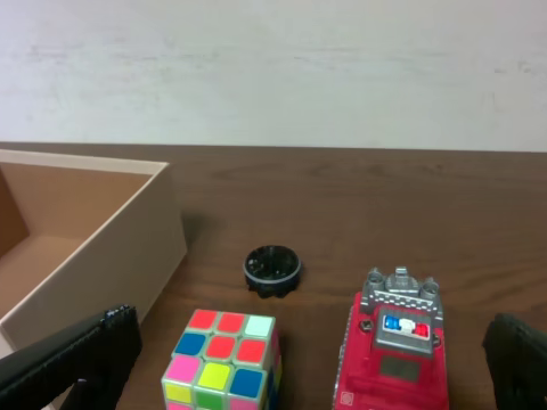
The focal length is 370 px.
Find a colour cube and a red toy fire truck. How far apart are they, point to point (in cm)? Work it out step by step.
Colour cube: pixel (222, 376), depth ≈ 20.3 cm
Red toy fire truck: pixel (392, 368), depth ≈ 20.9 cm
Gap in the image plane ≈ 9.5 cm
Depth gap = 20.9 - 20.3 = 0.6 cm
Total distance = √(gap in the image plane² + depth gap²) = √(9.5² + 0.6²) = 9.5 cm
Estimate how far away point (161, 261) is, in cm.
33.2
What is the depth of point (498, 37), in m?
0.533
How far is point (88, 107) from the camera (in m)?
0.592
